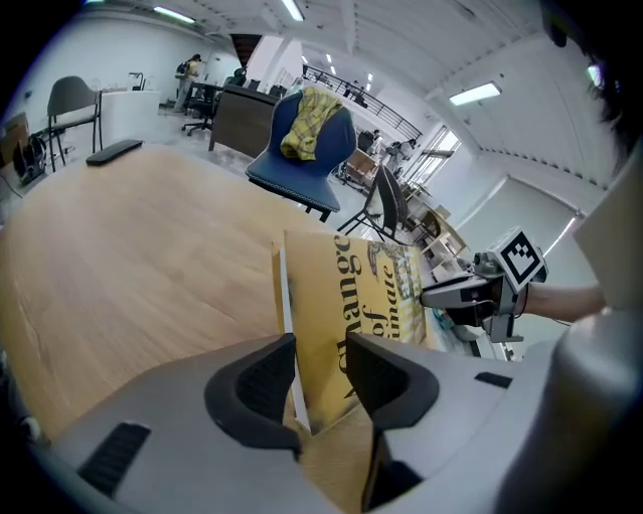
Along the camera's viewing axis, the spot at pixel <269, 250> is 8.4 inches out.
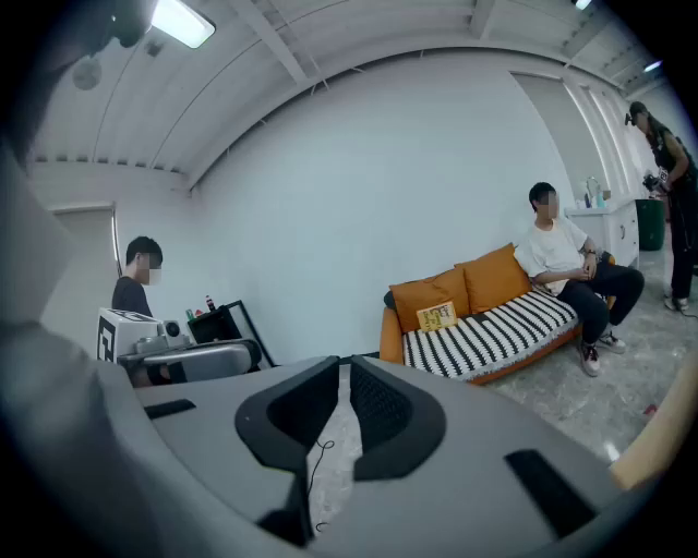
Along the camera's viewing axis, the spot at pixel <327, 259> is 56.1 inches out.
